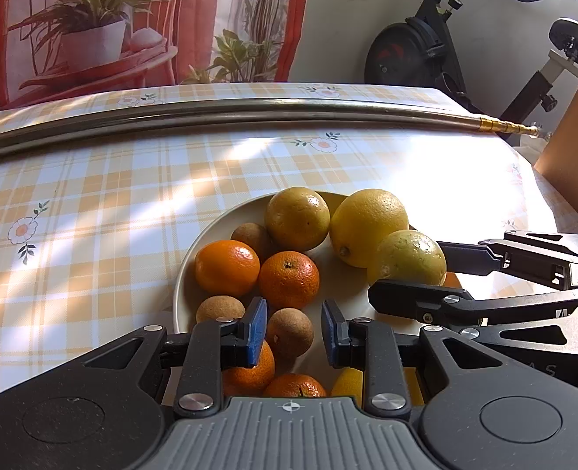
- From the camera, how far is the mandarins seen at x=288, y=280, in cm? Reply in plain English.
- From where the picture was taken, the mandarins seen at x=288, y=280 is about 18.9 centimetres away.
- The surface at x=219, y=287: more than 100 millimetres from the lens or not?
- Yes
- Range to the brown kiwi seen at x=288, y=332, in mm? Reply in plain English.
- The estimated depth of the brown kiwi seen at x=288, y=332 from the camera is 161 millimetres.
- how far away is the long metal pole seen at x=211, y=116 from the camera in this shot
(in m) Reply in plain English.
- The long metal pole seen at x=211, y=116 is at a depth of 0.334 metres.
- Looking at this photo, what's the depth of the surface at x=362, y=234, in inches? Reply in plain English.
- The estimated depth of the surface at x=362, y=234 from the camera is 8.3 inches.
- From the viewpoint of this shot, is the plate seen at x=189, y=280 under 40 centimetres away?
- Yes
